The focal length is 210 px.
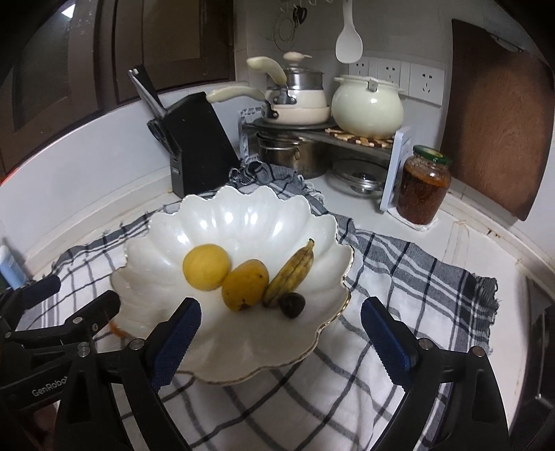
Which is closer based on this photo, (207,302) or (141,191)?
(207,302)

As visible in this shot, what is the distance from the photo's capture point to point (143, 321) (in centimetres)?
18.5

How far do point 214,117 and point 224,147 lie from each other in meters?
0.08

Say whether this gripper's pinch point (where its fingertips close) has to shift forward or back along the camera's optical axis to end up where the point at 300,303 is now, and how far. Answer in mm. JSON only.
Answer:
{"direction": "forward", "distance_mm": 92}

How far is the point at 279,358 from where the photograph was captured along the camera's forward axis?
0.513 feet

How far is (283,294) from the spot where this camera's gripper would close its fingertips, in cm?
10.6

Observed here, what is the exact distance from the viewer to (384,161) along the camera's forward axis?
0.49 metres

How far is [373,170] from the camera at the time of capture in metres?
0.47

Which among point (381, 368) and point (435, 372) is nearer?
point (435, 372)

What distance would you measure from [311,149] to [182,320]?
0.47 m

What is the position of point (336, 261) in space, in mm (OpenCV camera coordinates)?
(64, 26, 239)

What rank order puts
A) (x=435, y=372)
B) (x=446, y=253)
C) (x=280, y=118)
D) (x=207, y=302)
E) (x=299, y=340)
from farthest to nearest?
1. (x=280, y=118)
2. (x=446, y=253)
3. (x=207, y=302)
4. (x=299, y=340)
5. (x=435, y=372)

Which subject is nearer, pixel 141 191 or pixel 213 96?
pixel 213 96

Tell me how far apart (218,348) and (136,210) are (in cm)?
41.3

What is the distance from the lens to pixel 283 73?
0.34 meters

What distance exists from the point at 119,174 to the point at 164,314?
0.39 m

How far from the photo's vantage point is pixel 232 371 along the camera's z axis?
0.481ft

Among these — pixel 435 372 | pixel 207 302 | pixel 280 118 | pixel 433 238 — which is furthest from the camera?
pixel 280 118

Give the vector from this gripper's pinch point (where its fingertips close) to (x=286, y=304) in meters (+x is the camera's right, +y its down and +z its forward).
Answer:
(0.005, 0.034, 0.091)

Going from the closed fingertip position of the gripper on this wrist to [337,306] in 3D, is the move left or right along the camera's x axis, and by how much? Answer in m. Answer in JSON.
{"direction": "right", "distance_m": 0.050}

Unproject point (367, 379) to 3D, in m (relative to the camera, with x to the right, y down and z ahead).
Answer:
(0.087, 0.142, 0.169)

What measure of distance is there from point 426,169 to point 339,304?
305 millimetres

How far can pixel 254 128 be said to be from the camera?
0.49m

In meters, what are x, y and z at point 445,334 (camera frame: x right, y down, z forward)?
(0.213, 0.123, 0.195)

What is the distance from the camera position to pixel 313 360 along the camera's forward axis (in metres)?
0.20

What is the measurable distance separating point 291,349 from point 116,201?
503mm

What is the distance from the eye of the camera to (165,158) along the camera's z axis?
0.46 meters
